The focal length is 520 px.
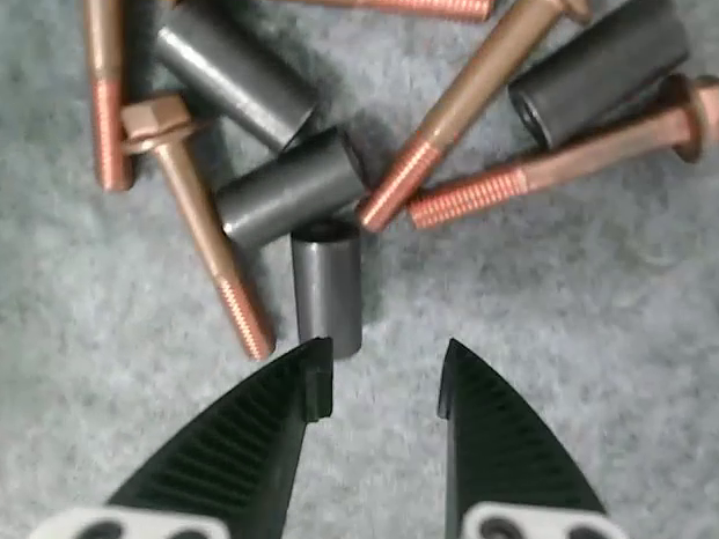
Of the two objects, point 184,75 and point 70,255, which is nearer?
point 184,75

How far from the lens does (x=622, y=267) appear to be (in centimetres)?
14.6

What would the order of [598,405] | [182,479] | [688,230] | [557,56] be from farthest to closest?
[598,405] → [688,230] → [557,56] → [182,479]

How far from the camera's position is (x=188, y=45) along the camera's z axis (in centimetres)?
11.1

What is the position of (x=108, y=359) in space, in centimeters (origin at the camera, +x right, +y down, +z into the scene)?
(-7.7, 2.7, 16.2)

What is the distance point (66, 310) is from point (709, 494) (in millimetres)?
220

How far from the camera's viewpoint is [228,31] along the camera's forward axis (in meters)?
0.111

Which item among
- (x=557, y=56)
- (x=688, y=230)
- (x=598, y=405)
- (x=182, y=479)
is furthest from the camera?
(x=598, y=405)

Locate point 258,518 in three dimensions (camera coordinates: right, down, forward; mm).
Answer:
(-15, 38, 81)

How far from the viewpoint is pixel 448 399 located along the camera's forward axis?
0.367 feet

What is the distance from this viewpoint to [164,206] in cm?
14.2

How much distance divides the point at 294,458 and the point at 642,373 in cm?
11.4

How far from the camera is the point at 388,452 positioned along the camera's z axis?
0.175 m

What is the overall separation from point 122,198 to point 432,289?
0.290 feet

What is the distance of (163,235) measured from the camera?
14.6cm

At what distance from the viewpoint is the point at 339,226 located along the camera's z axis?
140 mm

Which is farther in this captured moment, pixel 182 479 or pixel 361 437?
pixel 361 437

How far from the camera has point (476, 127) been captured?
0.132m

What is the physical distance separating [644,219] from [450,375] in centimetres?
7.2

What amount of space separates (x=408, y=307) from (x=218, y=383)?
65 millimetres

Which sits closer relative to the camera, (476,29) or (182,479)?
(182,479)

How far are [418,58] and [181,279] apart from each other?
0.289 feet

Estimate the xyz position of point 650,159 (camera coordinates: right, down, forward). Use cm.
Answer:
(7.5, -2.9, 13.4)
